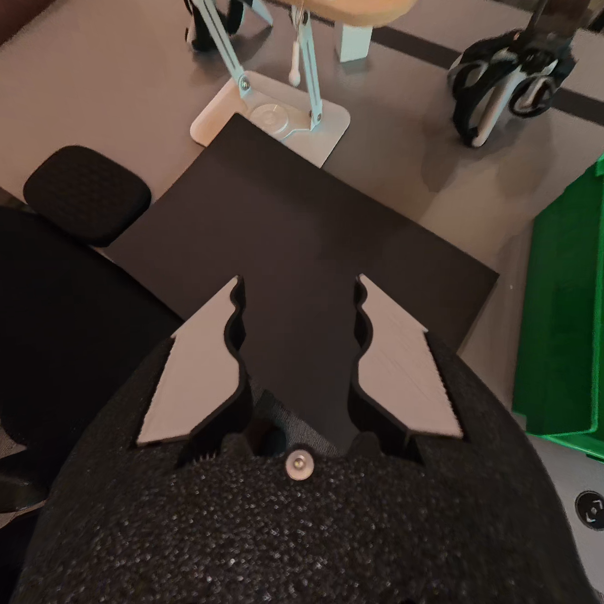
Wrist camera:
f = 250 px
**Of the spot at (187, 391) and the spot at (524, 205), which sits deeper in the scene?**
The spot at (524, 205), it's more distant.

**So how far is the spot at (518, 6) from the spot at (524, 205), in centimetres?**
Close to 228.8 centimeters.

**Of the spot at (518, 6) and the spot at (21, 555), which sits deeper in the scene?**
That's the spot at (518, 6).

